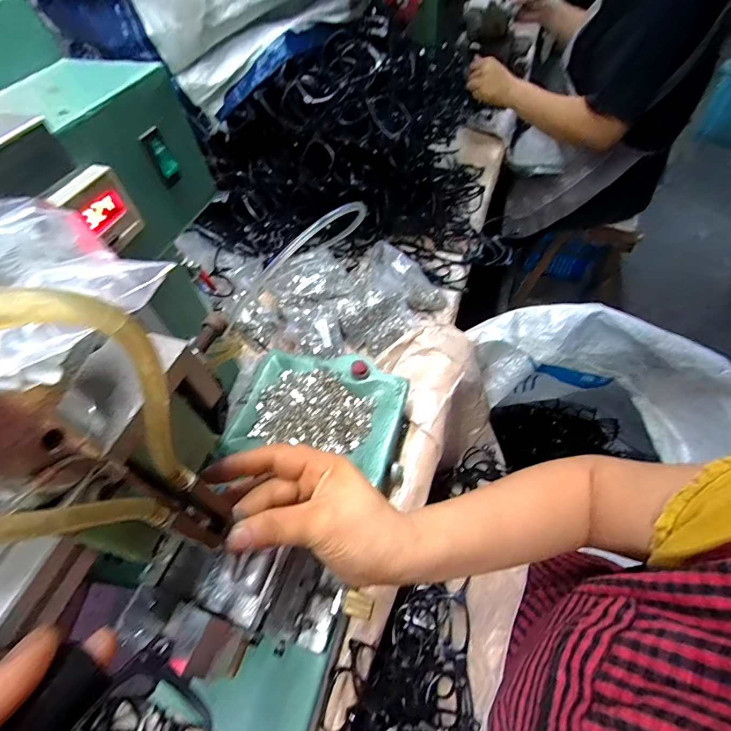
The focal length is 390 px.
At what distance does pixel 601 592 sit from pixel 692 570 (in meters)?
0.09

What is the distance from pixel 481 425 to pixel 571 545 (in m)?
0.37

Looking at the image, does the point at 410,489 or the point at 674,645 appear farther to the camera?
the point at 410,489

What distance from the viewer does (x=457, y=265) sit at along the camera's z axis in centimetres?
75.3

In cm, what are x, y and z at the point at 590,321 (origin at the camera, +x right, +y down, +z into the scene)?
(36.1, -7.0, 62.6)

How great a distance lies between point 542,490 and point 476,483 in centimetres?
40.4

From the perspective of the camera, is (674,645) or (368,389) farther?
(368,389)

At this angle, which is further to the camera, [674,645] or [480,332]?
[480,332]

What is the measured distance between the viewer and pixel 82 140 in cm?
18.9

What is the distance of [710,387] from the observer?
2.173ft

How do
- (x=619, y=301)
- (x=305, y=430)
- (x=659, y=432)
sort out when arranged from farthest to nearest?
(x=619, y=301)
(x=659, y=432)
(x=305, y=430)

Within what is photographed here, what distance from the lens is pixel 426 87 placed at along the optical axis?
882 millimetres

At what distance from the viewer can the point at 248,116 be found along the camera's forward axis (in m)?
0.61

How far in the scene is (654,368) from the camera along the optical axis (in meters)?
0.70

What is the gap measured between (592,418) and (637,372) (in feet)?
2.20

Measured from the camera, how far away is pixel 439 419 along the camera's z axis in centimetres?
51.6

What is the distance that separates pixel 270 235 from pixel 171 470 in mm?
642

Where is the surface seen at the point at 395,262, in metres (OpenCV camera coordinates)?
(0.045, -0.157, 0.595)

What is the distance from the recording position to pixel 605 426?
1.32 metres

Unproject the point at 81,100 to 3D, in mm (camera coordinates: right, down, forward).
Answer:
(-146, -136, 201)

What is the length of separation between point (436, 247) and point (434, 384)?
1.208ft

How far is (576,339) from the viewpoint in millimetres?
638

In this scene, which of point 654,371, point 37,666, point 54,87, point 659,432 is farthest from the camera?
point 659,432
